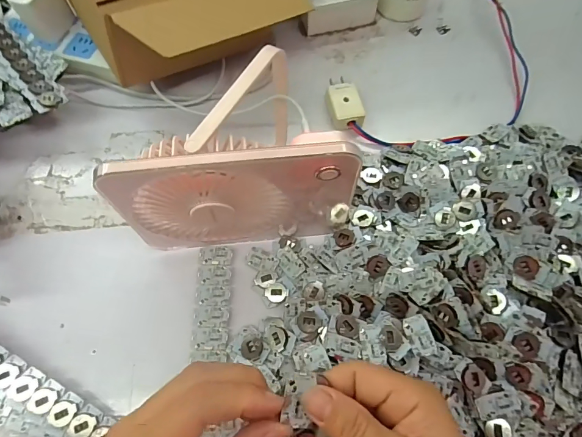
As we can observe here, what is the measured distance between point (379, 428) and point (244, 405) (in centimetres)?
7.3

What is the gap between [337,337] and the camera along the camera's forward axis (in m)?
0.301

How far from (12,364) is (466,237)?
384mm

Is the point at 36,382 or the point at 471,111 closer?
the point at 36,382

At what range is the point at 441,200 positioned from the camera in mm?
356

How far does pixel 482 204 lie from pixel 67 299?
37.9 cm

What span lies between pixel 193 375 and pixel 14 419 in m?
0.194

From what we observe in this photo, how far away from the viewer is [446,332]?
296mm

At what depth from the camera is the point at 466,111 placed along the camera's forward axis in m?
0.426

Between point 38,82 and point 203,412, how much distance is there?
361 mm

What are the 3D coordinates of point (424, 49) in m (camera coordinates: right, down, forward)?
(0.162, -0.204, 0.468)

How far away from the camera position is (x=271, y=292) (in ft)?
1.106

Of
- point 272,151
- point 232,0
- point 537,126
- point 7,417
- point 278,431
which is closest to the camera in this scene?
point 278,431

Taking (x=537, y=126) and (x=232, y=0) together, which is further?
(x=537, y=126)

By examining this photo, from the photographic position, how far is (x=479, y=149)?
0.391 metres

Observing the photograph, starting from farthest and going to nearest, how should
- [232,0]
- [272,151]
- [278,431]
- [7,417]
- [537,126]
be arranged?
[537,126] > [232,0] > [7,417] > [272,151] > [278,431]

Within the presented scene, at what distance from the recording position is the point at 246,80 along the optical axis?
266mm

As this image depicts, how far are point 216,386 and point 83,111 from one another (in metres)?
0.359

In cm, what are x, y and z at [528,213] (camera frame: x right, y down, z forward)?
(20.9, -0.5, 34.0)

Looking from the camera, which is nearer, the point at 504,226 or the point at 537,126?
the point at 504,226

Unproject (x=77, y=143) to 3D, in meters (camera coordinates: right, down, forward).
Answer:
(-0.228, -0.080, 0.412)

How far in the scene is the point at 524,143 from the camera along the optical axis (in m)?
0.390

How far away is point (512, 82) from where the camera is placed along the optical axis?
16.97 inches
